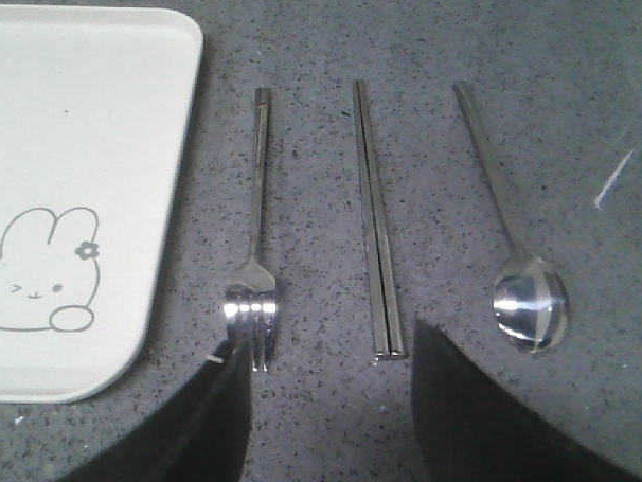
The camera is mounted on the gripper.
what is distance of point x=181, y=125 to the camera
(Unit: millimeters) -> It's roughly 304 mm from the lens.
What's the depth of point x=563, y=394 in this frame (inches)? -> 9.3 in from the camera.
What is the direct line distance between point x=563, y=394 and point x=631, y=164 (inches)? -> approx 6.0 in
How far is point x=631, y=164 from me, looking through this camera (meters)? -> Estimated at 0.308 m.
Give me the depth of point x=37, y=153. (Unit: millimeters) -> 306 mm.
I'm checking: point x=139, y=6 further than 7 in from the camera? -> yes
